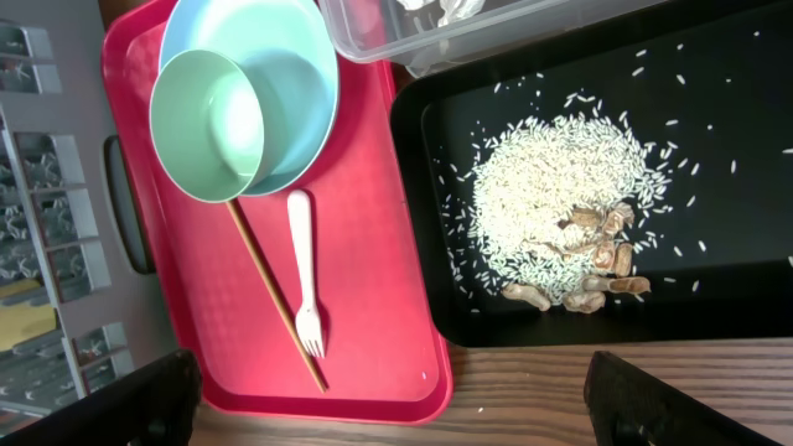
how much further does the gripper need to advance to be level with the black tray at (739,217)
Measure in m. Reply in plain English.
The black tray at (739,217): 0.149 meters.
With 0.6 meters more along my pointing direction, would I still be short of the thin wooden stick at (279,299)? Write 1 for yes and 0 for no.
0
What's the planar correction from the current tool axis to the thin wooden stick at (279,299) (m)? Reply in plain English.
Move 0.110 meters to the left and 0.155 meters down.
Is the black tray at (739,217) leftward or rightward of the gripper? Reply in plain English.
Should be right.
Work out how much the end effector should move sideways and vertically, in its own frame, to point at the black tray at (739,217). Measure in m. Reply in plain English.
To line the gripper up with the black tray at (739,217) in its own frame, it should move 0.208 meters to the right and 0.026 meters down.
